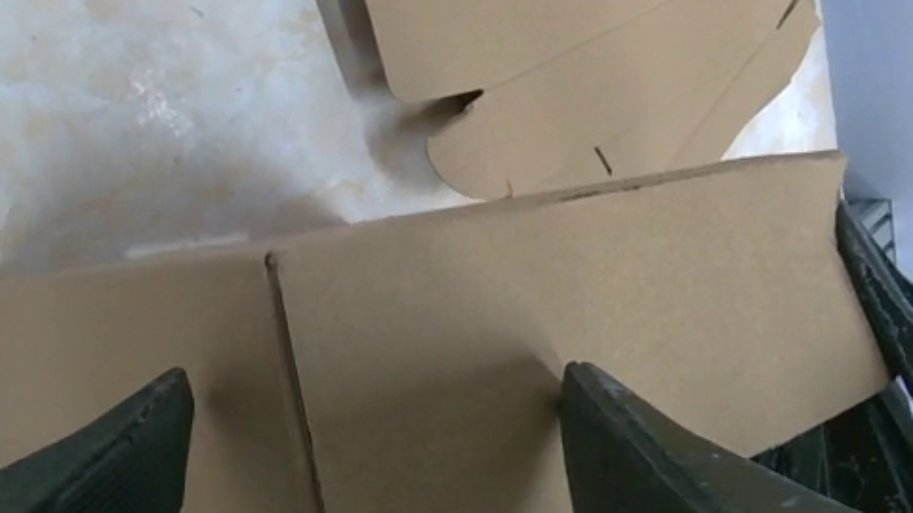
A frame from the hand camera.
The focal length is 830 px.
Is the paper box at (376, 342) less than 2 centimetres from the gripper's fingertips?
yep
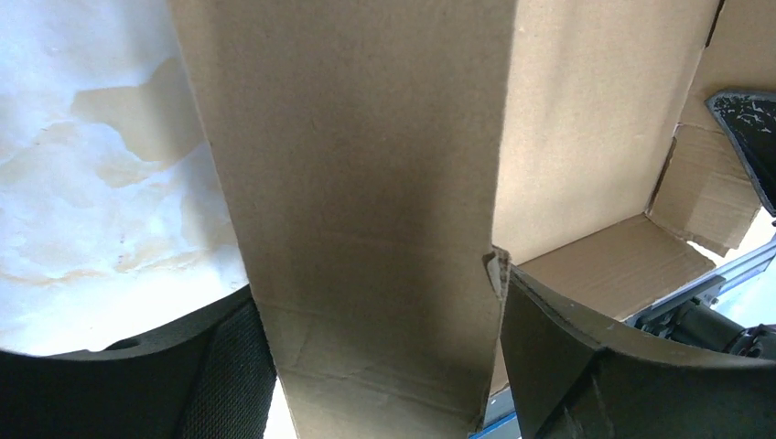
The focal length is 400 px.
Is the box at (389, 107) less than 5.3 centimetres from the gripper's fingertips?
nope
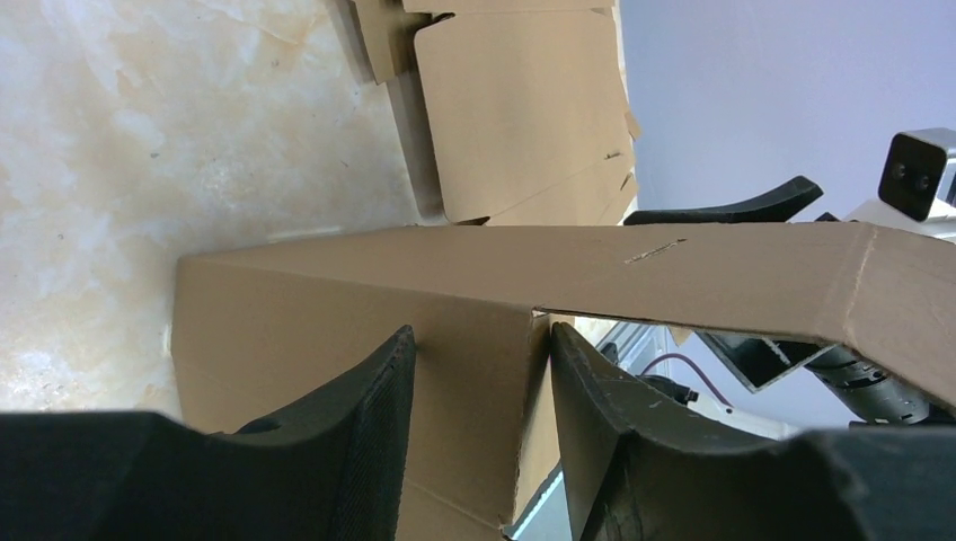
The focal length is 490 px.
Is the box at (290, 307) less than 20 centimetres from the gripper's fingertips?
yep
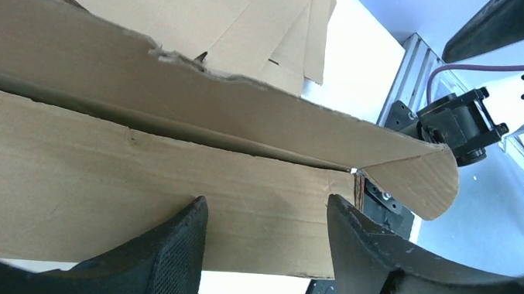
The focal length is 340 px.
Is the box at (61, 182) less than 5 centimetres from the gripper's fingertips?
nope
